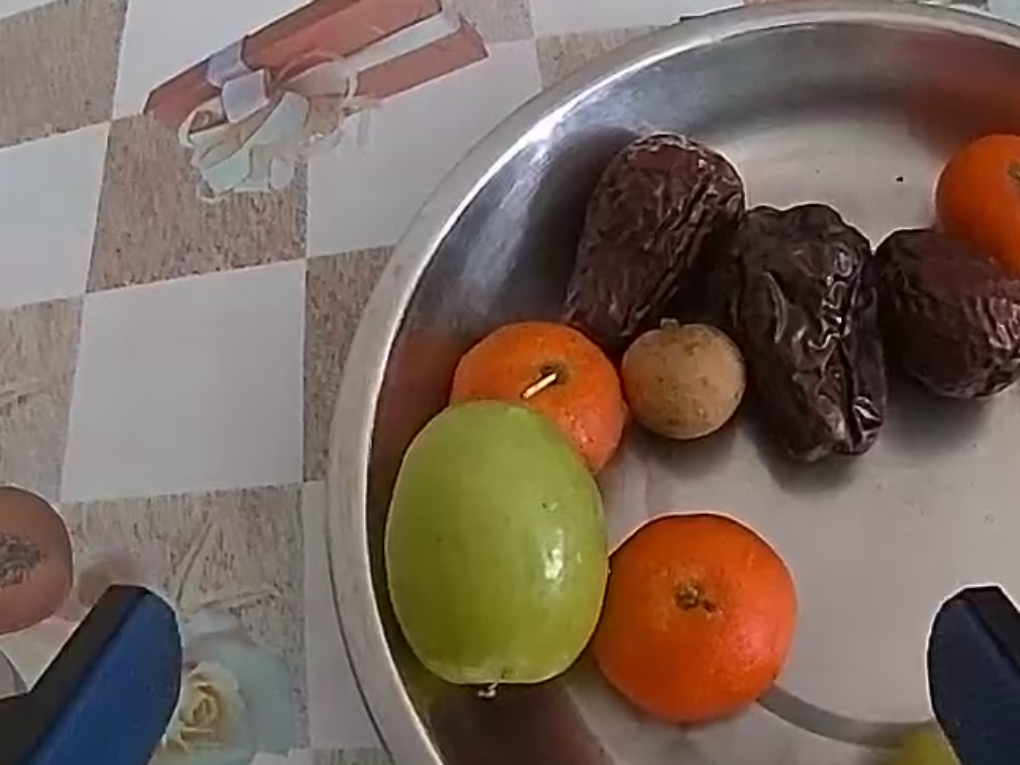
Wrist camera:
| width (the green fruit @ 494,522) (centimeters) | 3.7 |
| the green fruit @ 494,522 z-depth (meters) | 0.152 |
